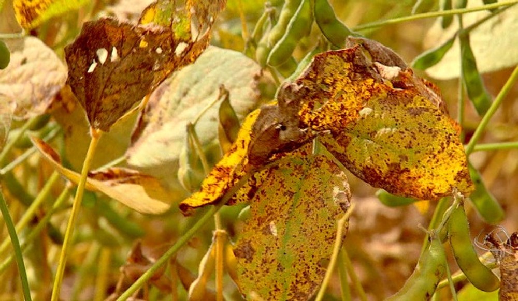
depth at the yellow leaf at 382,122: 0.721m
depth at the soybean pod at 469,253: 0.696m
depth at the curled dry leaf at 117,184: 0.825m
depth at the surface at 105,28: 0.744m
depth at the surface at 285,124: 0.724m
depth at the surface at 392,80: 0.716m
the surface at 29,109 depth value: 0.899m
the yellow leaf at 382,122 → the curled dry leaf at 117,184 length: 0.179m
